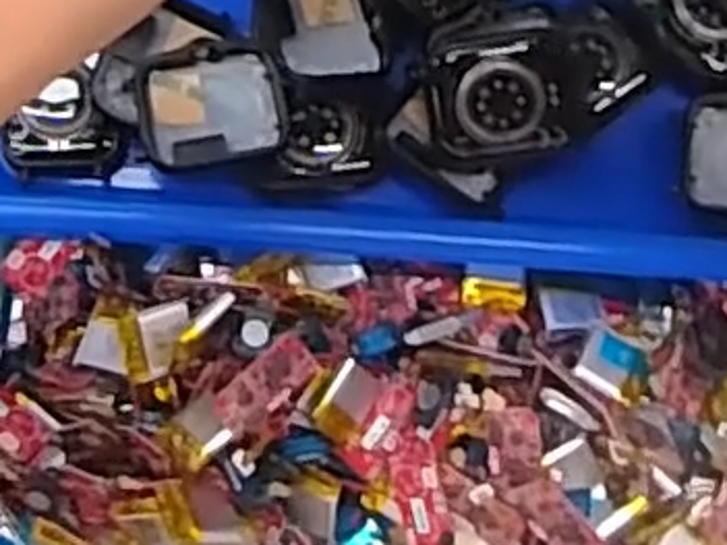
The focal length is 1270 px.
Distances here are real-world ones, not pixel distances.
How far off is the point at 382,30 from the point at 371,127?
2.9 centimetres

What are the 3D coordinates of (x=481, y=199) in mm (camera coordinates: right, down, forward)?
(34, -21, 369)

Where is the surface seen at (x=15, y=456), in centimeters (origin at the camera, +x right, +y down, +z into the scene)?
(-9.2, 4.9, 33.5)

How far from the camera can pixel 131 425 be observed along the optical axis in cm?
34.6

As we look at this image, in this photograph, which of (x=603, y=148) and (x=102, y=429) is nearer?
(x=102, y=429)

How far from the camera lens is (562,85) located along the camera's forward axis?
357 mm

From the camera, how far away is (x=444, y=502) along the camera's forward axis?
1.141ft

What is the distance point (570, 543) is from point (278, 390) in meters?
0.088

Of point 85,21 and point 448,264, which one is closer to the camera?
point 85,21

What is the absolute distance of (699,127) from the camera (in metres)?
0.373

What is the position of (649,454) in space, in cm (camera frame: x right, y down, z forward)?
(7.6, 4.8, 33.9)

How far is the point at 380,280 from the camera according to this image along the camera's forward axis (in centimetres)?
37.3

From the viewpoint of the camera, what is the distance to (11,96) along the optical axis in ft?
0.693

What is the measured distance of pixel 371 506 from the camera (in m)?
0.369

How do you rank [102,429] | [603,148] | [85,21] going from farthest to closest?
[603,148] > [102,429] > [85,21]

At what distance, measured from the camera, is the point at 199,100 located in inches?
14.51

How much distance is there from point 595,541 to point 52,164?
18.8 centimetres

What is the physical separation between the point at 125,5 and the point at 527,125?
0.585 feet

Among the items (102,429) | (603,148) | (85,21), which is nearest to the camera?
(85,21)

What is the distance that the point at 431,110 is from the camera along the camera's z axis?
14.44 inches

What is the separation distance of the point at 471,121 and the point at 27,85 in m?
0.174
